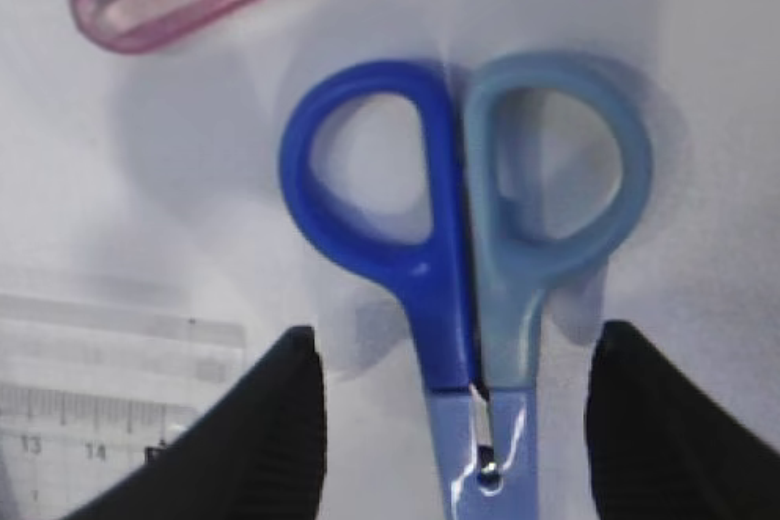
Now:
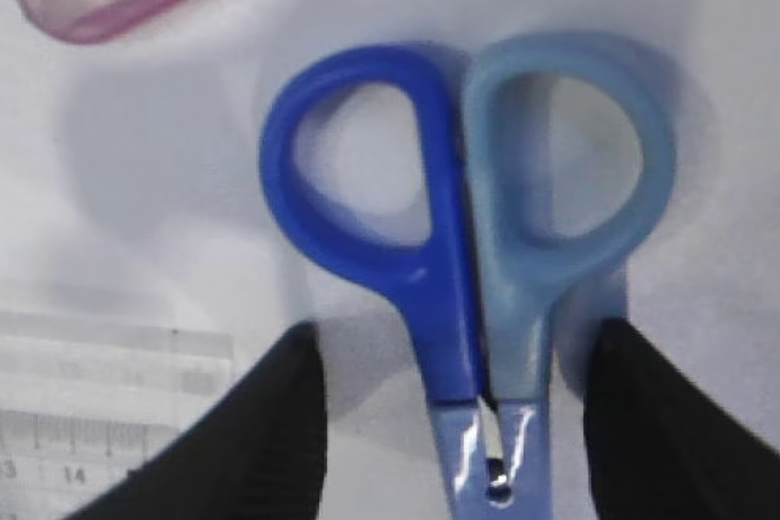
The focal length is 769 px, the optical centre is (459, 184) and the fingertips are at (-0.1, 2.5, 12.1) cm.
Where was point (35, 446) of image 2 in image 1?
[61, 423]
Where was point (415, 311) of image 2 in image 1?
[416, 304]
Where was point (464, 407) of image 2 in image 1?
[458, 395]
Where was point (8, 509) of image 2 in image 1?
[32, 485]
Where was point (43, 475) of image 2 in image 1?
[66, 451]
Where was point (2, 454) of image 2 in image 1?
[29, 431]
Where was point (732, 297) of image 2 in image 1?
[705, 297]
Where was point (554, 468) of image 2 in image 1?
[541, 456]
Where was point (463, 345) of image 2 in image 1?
[459, 336]
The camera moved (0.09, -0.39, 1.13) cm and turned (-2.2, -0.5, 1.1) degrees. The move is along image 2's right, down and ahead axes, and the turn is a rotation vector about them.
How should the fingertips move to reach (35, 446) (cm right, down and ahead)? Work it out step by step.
In image 1: (61, 423)
Lens distortion: small
Without the rotation = (61, 423) rotated by (2.2, 0.5, -1.1) degrees = (78, 397)
Disparity in y = 397 - 446 = -49 px
Pixels from centre = 397 - 184 = 213 px
Depth = (focal length * move down - pixels from centre * move ahead) / disparity = (769 * (-0.39) - 213 * 1.13) / (-49) = (-299.91 - 240.69) / (-49) = -540.6 / (-49) = 11.0 cm
Right of the camera = (x - centre x) * depth / focal length = (35 - 459) * 11.0 / 769 = -6.1 cm
Down from the camera = (y - centre y) * depth / focal length = (446 - 184) * 11.0 / 769 = 3.7 cm
From the fingertips = (right, down, depth) - fingertips = (-6.1, 3.7, 11.0) - (-0.1, 2.5, 12.1) = (-6.0, 1.2, -1.1) cm
Between the fingers? no
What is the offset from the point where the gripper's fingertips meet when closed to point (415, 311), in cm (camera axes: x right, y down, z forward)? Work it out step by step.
In image 1: (416, 304)
Lens distortion: small
Without the rotation = (416, 304) rotated by (2.2, 0.5, -1.1) degrees = (425, 275)
Disparity in y = 275 - 311 = -36 px
Pixels from centre = 275 - 184 = 91 px
Depth = (focal length * move down - pixels from centre * move ahead) / disparity = (769 * (-0.39) - 91 * 1.13) / (-36) = (-299.91 - 102.83) / (-36) = -402.74 / (-36) = 11.2 cm
Right of the camera = (x - centre x) * depth / focal length = (415 - 459) * 11.2 / 769 = -0.6 cm
Down from the camera = (y - centre y) * depth / focal length = (311 - 184) * 11.2 / 769 = 1.8 cm
From the fingertips = (right, down, depth) - fingertips = (-0.6, 1.8, 11.2) - (-0.1, 2.5, 12.1) = (-0.5, -0.7, -0.9) cm
Between the fingers? yes
